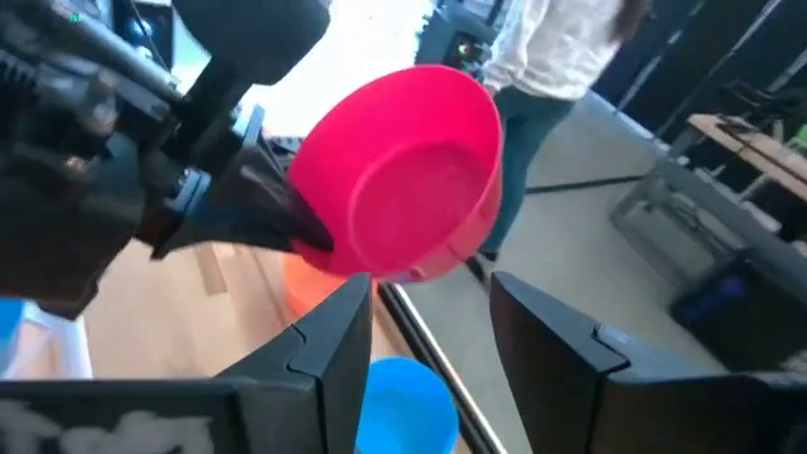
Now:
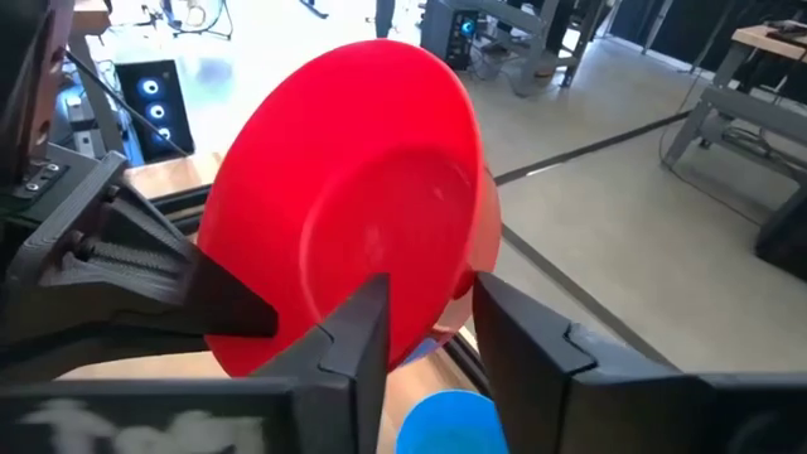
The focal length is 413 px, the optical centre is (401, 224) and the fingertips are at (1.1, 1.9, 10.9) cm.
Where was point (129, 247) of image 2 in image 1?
[258, 170]
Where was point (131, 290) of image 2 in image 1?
[268, 193]
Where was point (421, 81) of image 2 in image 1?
[467, 99]
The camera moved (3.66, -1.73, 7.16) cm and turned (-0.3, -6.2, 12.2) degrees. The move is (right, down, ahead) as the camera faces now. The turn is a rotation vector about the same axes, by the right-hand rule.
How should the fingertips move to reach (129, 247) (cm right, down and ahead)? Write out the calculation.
Same point in image 1: (258, 170)
Lens distortion: small
Without the rotation = (258, 170) rotated by (0.3, 6.2, -12.2) degrees = (298, 195)
Shift in x = 298 - 129 = 169 px
Pixels from centre = 298 - 401 = -103 px
Depth = (focal length × move right - pixels from centre × move ahead) / shift = (413 × 3.66 - (-103) × 7.16) / 169 = (1511.58 - (-737.48)) / 169 = 2249.06 / 169 = 13.3 cm
Right of the camera ≈ -8.9 cm
Down from the camera ≈ 0.8 cm
From the fingertips = (right, down, depth) - fingertips = (-8.9, 0.8, 13.3) - (1.1, 1.9, 10.9) = (-10.0, -1.1, 2.4) cm
Between the fingers? no
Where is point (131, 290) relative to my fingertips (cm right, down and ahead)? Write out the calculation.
Same point in image 1: (268, 193)
Lens distortion: small
Without the rotation = (268, 193) rotated by (0.3, 6.2, -12.2) degrees = (312, 215)
Shift in x = 312 - 131 = 181 px
Pixels from centre = 312 - 401 = -89 px
Depth = (focal length × move right - pixels from centre × move ahead) / shift = (413 × 3.66 - (-89) × 7.16) / 181 = (1511.58 - (-637.24)) / 181 = 2148.82 / 181 = 11.9 cm
Right of the camera = (x - centre x) × depth / focal length = (131 - 401) × 11.9 / 413 = -7.8 cm
Down from the camera = (y - centre y) × depth / focal length = (290 - 224) × 11.9 / 413 = 1.9 cm
From the fingertips = (right, down, depth) - fingertips = (-7.8, 1.9, 11.9) - (1.1, 1.9, 10.9) = (-8.9, 0.0, 1.0) cm
Between the fingers? no
